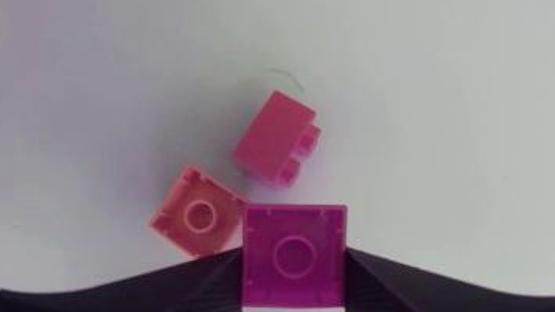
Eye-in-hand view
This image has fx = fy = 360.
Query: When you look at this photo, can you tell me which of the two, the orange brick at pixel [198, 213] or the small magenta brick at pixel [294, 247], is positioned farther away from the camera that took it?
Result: The orange brick.
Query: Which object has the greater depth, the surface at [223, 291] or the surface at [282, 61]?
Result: The surface at [282, 61].
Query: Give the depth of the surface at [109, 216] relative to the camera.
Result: 15.9 cm.
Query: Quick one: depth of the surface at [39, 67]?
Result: 18.2 cm.
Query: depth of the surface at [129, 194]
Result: 16.1 cm.
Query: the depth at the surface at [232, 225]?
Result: 13.5 cm.
